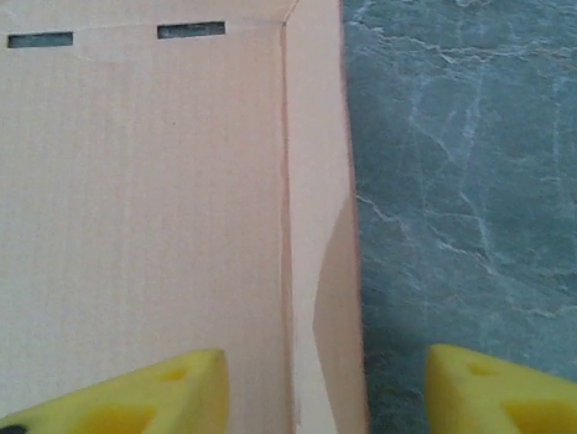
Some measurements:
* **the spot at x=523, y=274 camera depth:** 0.122 metres.
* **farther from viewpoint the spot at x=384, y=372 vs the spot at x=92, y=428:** The spot at x=384, y=372.
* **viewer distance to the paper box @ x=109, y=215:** 0.134 metres.
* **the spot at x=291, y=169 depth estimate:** 0.131 metres.
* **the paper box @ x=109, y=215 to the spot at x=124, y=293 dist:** 0.021 metres.
